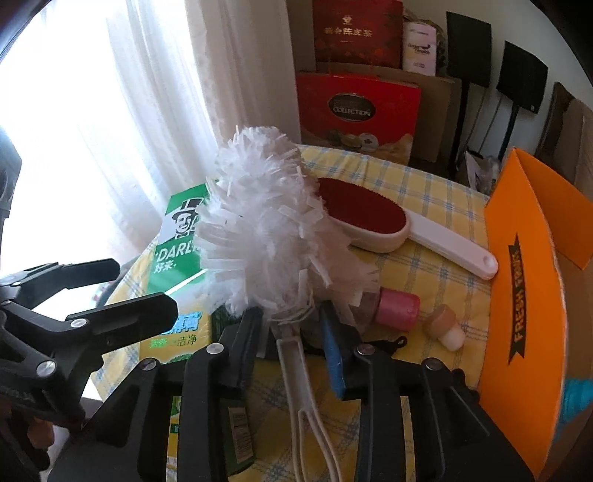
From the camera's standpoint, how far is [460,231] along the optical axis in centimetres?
18.7

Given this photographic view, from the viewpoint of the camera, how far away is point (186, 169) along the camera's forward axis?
383 millimetres

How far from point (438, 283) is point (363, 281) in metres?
0.093

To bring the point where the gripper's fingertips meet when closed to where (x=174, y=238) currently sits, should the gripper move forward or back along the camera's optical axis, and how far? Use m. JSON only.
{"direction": "forward", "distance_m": 0.037}

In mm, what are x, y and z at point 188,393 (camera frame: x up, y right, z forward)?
(-43, -30, 52)

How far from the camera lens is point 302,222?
0.102m

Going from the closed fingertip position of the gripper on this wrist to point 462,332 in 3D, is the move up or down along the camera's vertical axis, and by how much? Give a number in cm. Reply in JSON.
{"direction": "down", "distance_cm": 2.3}

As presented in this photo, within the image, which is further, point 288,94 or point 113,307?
point 288,94

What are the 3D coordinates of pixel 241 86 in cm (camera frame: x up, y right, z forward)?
(27.7, -8.6, 32.0)

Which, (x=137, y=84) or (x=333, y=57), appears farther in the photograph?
(x=333, y=57)

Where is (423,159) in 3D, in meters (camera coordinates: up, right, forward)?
(0.255, 0.395, 0.561)

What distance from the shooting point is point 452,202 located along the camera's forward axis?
8.32 inches

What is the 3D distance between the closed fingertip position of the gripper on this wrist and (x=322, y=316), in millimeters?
34

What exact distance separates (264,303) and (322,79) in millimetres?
544

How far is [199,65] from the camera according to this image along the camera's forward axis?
0.721ft

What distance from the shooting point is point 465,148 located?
0.658m

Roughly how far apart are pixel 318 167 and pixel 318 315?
21.4 centimetres

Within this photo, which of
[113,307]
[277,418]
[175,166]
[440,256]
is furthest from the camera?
[175,166]

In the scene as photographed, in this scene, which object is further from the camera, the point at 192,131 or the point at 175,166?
the point at 175,166

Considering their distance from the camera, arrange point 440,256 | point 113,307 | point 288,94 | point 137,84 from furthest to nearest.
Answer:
point 288,94 > point 137,84 > point 440,256 > point 113,307

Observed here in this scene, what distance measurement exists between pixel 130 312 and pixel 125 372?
130mm

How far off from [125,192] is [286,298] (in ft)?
1.334

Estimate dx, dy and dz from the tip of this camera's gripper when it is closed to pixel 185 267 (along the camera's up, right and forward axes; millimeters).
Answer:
(22, -73, 16)

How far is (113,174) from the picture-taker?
0.300 metres

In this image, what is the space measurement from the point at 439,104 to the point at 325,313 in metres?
0.631

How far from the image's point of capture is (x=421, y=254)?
0.177 meters

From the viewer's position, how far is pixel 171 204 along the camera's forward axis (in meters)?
0.199
